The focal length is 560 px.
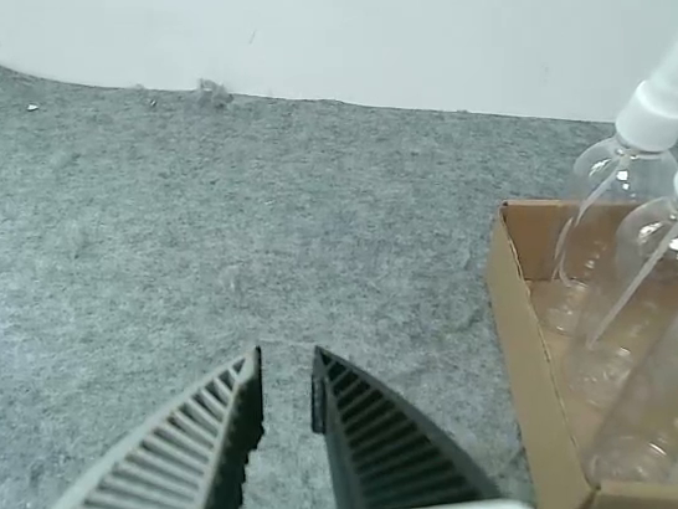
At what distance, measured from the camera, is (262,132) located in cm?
45.0

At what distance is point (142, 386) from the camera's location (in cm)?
26.7

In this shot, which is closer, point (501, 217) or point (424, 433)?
point (424, 433)

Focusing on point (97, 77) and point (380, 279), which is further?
point (97, 77)

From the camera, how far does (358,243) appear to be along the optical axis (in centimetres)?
34.7

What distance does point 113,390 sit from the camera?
26.6cm

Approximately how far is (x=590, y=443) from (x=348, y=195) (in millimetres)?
213

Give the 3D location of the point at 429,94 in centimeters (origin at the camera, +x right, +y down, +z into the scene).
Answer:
(7.4, -13.2, 47.0)

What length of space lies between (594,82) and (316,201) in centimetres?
24.1

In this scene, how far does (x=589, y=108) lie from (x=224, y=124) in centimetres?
29.3

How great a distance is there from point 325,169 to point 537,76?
185 millimetres

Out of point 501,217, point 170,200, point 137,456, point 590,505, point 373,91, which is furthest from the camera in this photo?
point 373,91

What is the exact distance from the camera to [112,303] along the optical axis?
0.310m

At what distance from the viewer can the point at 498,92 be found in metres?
0.459

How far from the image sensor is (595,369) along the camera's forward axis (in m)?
0.273

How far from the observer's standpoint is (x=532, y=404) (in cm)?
23.6

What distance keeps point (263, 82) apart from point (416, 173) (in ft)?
0.562

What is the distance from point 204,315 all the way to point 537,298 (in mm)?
181

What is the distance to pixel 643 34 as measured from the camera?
1.360 ft

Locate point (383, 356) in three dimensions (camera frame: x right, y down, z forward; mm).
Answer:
(22, 52, 282)

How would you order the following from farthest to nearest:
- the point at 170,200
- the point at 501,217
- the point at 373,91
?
1. the point at 373,91
2. the point at 170,200
3. the point at 501,217

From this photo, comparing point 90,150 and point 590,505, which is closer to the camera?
point 590,505

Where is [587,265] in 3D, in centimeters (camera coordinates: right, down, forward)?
(13.0, 0.6, 29.7)
